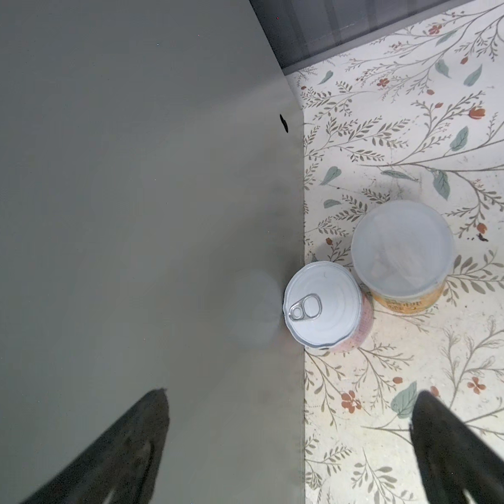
* **gripper advance to level with the pink can seen at (322, 305) (centimeters):** 14
* **the plastic-lidded orange can seen at (403, 257) depth along approach from the jaw tips (centimeters):** 13
* **sideways alignment to the plastic-lidded orange can seen at (403, 257) (centimeters; positive means right):** 9
* **required lateral move for the pink can seen at (322, 305):** right
